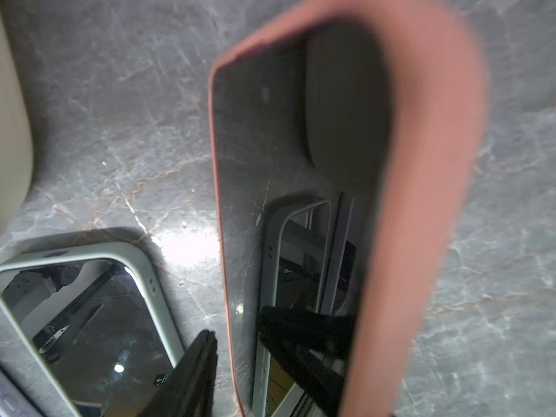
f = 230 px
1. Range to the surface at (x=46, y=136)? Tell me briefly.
Somewhere near 8.4 centimeters.
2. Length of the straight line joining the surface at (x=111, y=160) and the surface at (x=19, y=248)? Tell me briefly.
Straight line: 6.8 centimeters.
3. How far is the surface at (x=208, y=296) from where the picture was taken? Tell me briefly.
Depth: 11.4 centimeters.
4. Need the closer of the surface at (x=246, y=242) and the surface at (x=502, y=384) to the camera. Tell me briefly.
Pretty sure it's the surface at (x=246, y=242).
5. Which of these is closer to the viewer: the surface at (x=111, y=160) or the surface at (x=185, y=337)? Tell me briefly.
Pretty sure it's the surface at (x=111, y=160).
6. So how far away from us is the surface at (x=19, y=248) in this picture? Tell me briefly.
10.2 centimeters or so.
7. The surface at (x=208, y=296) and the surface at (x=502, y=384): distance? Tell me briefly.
Just about 16.7 centimeters.
